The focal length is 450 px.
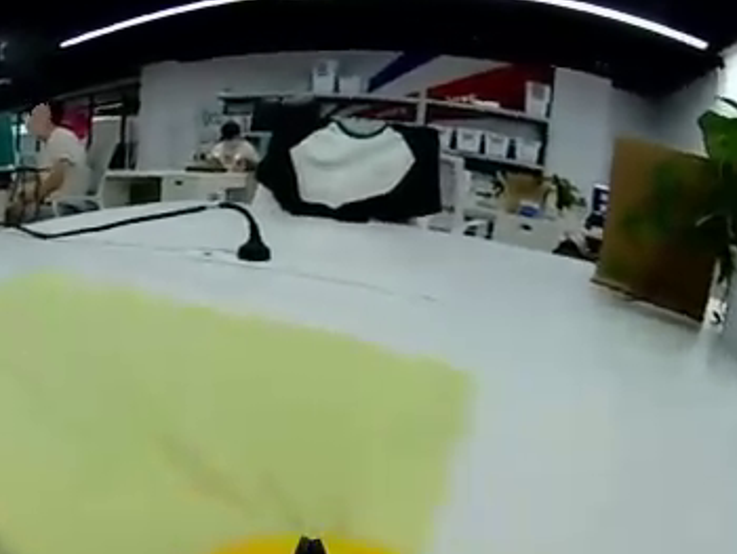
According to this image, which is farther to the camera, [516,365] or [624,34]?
[624,34]

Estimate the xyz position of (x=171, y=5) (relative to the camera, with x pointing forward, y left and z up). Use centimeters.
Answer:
(366.8, 188.9, 291.7)

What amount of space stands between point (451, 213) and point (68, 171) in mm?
2084

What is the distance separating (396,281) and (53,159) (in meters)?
2.280

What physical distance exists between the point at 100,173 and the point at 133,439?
258.7 centimetres

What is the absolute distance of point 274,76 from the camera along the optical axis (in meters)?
5.351

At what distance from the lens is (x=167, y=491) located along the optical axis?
120mm

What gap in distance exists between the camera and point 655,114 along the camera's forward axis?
4.209 meters

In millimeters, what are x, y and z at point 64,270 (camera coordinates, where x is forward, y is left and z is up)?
(375, 305, 16)

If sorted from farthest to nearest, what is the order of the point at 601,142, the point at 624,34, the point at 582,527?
the point at 601,142 > the point at 624,34 > the point at 582,527

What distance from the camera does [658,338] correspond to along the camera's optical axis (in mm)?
418

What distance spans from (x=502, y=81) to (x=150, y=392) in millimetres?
5399

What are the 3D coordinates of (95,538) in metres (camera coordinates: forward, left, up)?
(0.095, 0.079, -0.075)

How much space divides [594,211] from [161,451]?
10.592ft

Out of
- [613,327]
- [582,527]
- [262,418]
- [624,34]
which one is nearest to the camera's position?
[582,527]

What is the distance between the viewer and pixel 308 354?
0.253 metres

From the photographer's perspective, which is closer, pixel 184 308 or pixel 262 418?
pixel 262 418

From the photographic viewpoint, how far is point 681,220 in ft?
1.874

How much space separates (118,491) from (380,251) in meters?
0.543

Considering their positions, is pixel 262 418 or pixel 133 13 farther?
pixel 133 13

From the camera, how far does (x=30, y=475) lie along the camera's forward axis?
11.1 centimetres

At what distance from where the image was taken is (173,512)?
0.112 metres

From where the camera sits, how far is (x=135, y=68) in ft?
17.518
